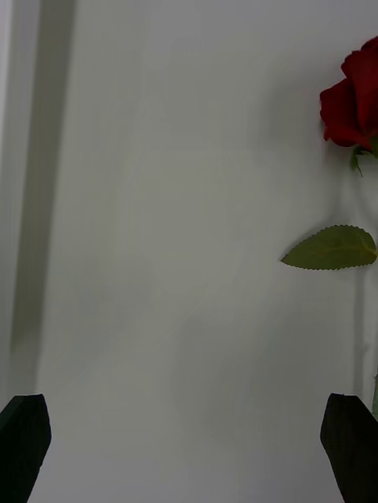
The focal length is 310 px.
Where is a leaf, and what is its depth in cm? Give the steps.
Position in the image: (331, 247)
Edges: (329, 227), (329, 269)
Size in pixels = 269 − 227 = 42 px
True size ≈ 3.0 cm
Distance = focal length × true size / size in pixels = 310 × 3.0 / 42 = 22.1 cm
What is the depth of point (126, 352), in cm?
24.0
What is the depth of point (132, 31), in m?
0.199
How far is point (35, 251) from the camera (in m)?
0.228
